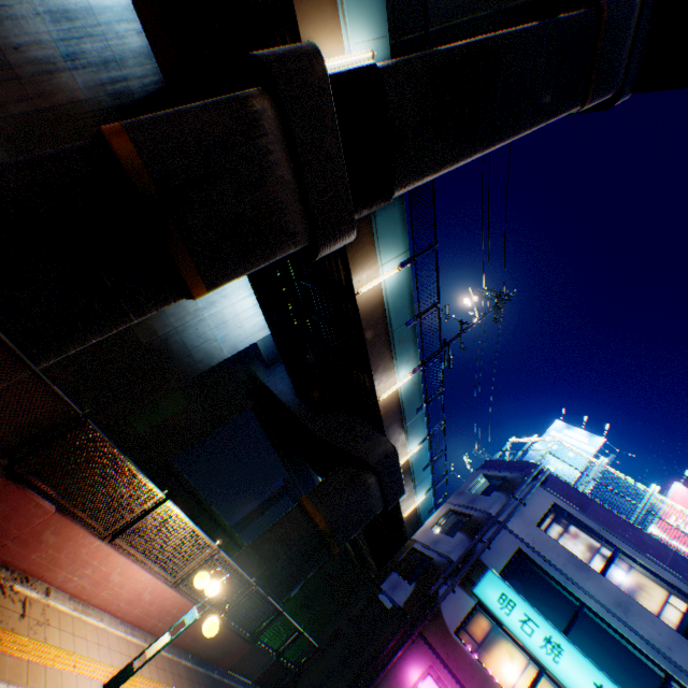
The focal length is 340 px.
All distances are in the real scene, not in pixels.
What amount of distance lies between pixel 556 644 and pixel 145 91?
84.3 feet

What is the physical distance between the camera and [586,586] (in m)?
14.1

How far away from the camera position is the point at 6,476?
5098mm

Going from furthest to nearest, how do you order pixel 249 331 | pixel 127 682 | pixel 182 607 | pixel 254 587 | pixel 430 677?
pixel 249 331 > pixel 430 677 > pixel 254 587 > pixel 182 607 > pixel 127 682

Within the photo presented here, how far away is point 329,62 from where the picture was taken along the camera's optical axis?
7.82 m

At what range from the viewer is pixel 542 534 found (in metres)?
15.8

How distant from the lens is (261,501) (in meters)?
58.1

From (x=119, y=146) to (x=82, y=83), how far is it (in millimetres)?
9779

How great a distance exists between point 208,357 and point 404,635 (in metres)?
15.5

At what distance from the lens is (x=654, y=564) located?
1416 cm

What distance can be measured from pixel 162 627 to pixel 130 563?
2.67 metres

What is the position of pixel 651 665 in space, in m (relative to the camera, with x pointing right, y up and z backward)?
(11.18, -11.69, -12.49)

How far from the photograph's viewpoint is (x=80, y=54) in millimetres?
11445

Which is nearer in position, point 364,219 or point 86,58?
point 364,219

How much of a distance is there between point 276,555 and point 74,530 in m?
8.93

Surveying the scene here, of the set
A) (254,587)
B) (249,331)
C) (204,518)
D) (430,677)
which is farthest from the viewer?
(204,518)

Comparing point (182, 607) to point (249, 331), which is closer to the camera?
point (182, 607)

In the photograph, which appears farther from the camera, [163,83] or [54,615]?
[163,83]

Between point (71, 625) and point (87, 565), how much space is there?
887mm

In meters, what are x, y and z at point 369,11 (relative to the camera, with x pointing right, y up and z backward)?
(0.58, 7.69, -7.95)

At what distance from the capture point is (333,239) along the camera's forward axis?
348 inches

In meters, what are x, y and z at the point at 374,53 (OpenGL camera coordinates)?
(0.74, 7.00, -8.28)

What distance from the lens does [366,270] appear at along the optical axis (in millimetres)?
11047
